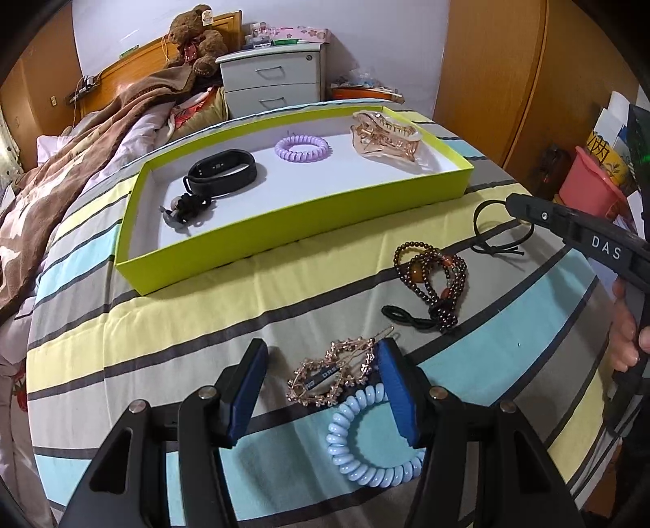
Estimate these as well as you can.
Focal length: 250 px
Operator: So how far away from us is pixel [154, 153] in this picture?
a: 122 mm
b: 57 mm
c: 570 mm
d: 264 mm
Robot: d
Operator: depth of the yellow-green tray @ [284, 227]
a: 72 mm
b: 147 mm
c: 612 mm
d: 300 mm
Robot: b
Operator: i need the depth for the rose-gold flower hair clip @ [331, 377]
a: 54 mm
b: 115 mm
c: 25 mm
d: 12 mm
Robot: b
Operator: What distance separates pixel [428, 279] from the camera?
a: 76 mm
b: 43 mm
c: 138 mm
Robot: c
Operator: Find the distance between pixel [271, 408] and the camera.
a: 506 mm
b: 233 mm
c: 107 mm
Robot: c
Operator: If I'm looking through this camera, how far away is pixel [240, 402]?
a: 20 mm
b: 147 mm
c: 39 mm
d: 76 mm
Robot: d
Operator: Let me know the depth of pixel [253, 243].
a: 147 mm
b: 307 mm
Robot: a
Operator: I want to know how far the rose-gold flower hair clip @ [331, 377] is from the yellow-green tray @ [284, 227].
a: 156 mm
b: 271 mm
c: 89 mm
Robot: c
